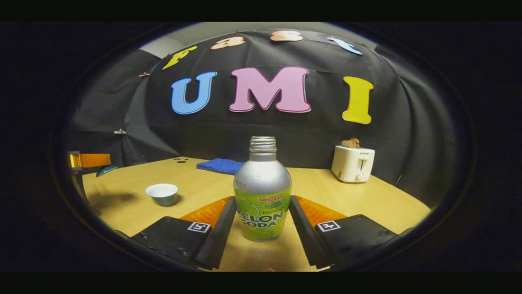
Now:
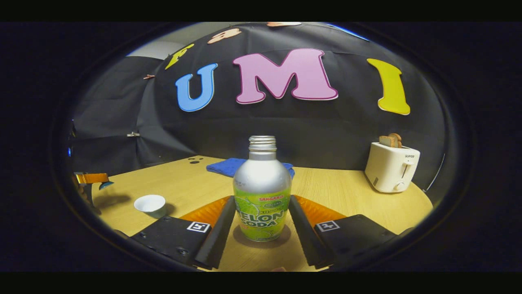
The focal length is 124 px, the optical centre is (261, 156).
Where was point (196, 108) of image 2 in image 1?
[189, 112]
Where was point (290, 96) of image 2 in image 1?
[273, 108]
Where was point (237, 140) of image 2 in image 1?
[224, 143]
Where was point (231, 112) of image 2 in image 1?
[222, 117]
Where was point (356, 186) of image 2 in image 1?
[324, 178]
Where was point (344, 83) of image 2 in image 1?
[318, 98]
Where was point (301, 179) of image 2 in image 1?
hidden
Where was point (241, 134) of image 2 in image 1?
[228, 137]
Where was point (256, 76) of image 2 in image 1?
[249, 89]
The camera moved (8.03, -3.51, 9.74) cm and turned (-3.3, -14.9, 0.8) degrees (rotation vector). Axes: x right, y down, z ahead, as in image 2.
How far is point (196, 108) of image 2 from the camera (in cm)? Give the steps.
Same point in image 1: (189, 112)
Lens distortion: too large to triangulate
Estimated depth ≈ 54.4 cm
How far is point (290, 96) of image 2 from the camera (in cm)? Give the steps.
Same point in image 1: (273, 108)
Lens distortion: too large to triangulate
Estimated depth ≈ 38.4 cm
